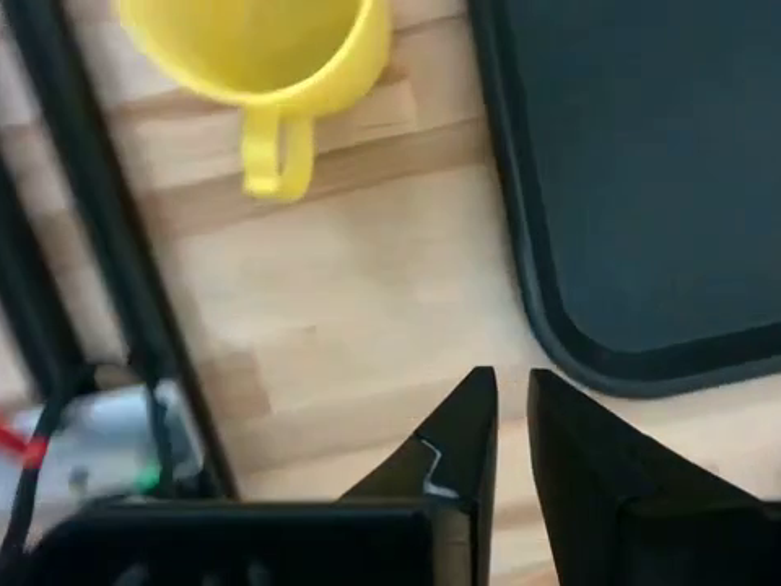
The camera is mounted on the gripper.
In the pointing direction, the distance still to close between the jaws and the tray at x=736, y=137 is 19.9 cm.
In gripper coordinates, the offset from the fingertips to the yellow mug is 10.0 cm left, 7.9 cm up and 18.8 cm forward.
You point straight at the tray after moving 13.6 cm right and 4.1 cm up.
